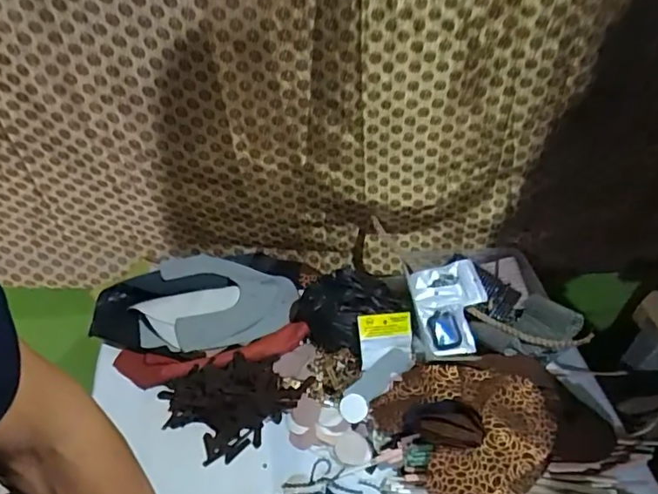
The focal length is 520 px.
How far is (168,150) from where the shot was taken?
697mm

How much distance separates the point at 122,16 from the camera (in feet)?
1.901

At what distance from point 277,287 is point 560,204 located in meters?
0.460

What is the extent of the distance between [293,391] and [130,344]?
23.9 centimetres

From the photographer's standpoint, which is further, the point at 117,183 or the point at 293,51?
the point at 117,183

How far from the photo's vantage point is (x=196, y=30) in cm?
58.8

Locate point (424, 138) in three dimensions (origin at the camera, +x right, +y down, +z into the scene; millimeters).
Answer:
(129, -149, 719)

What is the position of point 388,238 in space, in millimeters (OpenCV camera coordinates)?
(98, -15, 875)

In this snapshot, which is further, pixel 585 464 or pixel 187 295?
pixel 187 295

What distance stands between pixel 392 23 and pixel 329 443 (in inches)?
20.01

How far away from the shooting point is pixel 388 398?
664 millimetres

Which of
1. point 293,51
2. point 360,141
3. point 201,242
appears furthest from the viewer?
point 201,242

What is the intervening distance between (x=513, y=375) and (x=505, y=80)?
0.369 meters

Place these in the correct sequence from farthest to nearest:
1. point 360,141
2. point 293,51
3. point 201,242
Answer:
point 201,242, point 360,141, point 293,51

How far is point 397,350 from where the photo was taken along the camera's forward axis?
28.15 inches

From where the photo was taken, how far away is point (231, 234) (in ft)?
2.798

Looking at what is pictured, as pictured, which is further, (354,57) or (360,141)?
(360,141)

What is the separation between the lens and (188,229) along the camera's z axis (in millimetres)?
831

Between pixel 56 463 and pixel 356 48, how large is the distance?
51.5 cm

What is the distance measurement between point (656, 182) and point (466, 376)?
17.78 inches

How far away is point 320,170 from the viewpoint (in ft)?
2.456

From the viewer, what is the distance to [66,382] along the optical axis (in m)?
0.342

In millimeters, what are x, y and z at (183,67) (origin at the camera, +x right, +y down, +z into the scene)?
(-177, -217, 619)
